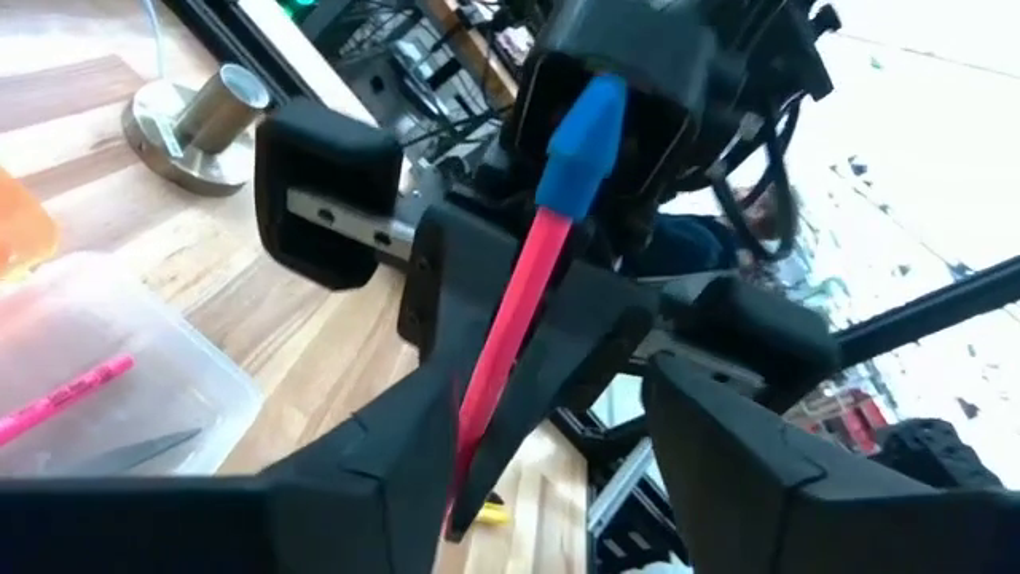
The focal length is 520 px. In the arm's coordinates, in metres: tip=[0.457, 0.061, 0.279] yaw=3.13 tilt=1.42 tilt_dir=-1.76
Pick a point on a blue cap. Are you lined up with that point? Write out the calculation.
Blue cap: at (585, 137)
Where the gripper would land if lowered vertically: (498, 418)
Error right in the image ≈ -0.034 m (measured parallel to the ground, though from here the point appears right of the landing spot)
Error up in the image ≈ 0.015 m
Image right, in the arm's axes = (cos(yaw), sin(yaw)) = (cos(3.13), sin(3.13)) = (-1.000, 0.012)
Image up, in the arm's axes = (-sin(yaw), cos(yaw)) = (-0.012, -1.000)
Move = error right × image right + error up × image up = -0.034 × (-1.000, 0.012) + 0.015 × (-0.012, -1.000) = (0.034, -0.015) m
Goal = tip + move = (0.457, 0.061) + (0.034, -0.015) = (0.491, 0.046) m
Length of the move = √(0.034² + (-0.015)²) = 0.037 m
Lined up (within 0.02 m)? 0.037 ≥ 0.02, so no
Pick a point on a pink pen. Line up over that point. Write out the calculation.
Pink pen: at (90, 381)
Where the gripper would land if lowered vertically: (498, 418)
Error right in the image ≈ -0.064 m
Error up in the image ≈ 0.116 m
Image right, in the arm's axes = (cos(yaw), sin(yaw)) = (cos(3.13), sin(3.13)) = (-1.000, 0.012)
Image up, in the arm's axes = (-sin(yaw), cos(yaw)) = (-0.012, -1.000)
Move = error right × image right + error up × image up = -0.064 × (-1.000, 0.012) + 0.116 × (-0.012, -1.000) = (0.063, -0.117) m
Goal = tip + move = (0.457, 0.061) + (0.063, -0.117) = (0.520, -0.056) m
Length of the move = √(0.063² + (-0.117)²) = 0.133 m
Lined up to begin with (within 0.02 m)? 0.133 ≥ 0.02, so no
